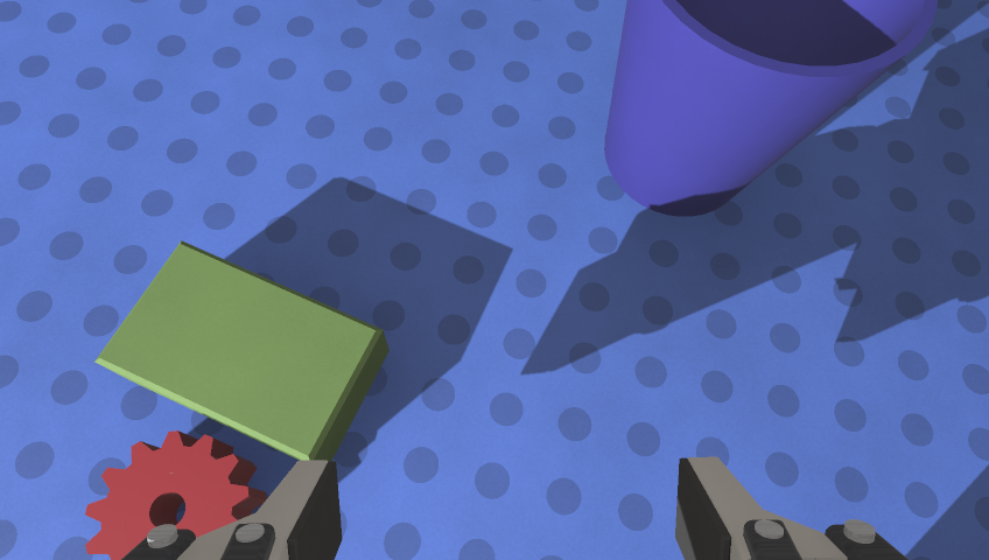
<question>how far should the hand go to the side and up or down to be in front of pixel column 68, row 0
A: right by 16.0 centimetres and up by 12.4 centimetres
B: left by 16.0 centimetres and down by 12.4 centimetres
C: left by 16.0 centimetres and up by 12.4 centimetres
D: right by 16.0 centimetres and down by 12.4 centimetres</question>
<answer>C</answer>
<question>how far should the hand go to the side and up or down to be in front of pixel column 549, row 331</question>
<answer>Right by 1.3 centimetres and up by 1.8 centimetres</answer>
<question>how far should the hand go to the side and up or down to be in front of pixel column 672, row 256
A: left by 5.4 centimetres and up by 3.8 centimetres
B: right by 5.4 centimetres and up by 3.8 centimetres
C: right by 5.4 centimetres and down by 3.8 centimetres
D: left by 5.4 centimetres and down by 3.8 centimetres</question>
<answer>B</answer>
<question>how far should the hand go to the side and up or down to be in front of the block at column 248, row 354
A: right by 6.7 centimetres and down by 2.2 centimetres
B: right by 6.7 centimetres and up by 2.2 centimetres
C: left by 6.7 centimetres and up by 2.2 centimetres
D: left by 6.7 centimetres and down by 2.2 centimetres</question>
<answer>C</answer>
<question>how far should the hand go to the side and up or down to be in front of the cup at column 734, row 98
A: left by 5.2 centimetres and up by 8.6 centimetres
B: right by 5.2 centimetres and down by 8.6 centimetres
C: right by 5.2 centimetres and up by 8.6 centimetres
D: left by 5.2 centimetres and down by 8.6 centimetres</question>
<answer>C</answer>
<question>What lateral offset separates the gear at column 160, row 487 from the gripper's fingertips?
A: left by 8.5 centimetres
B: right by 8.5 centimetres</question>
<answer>A</answer>
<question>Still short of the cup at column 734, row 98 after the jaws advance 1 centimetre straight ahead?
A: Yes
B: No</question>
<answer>A</answer>
